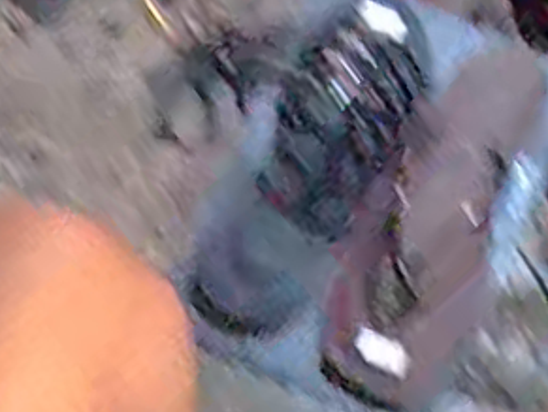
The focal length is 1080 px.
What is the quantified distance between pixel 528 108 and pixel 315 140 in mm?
144

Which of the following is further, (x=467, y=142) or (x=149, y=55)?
(x=149, y=55)

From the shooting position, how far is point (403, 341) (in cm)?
60.1

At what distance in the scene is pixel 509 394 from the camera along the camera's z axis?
1.975ft

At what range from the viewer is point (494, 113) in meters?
0.665

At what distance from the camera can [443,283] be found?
24.24 inches

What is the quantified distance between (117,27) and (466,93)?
0.234 metres

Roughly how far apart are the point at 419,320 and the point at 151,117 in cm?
23.2

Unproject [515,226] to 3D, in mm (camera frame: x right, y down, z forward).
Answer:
(144, 12, 643)

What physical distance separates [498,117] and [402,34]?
0.079 metres

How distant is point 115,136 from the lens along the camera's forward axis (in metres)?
0.709

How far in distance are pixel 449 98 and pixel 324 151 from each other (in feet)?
0.301

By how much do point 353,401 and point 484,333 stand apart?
86 mm

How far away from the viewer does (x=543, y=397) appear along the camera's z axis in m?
0.604

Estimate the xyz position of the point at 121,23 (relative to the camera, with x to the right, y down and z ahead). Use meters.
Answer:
(-0.101, -0.121, 0.723)

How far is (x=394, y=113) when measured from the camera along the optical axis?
62.8cm

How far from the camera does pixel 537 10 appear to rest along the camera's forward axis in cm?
69.8

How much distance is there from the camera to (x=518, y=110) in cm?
67.2

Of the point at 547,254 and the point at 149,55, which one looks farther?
the point at 149,55

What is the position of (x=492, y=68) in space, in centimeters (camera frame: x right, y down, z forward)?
(13.7, -8.6, 68.0)
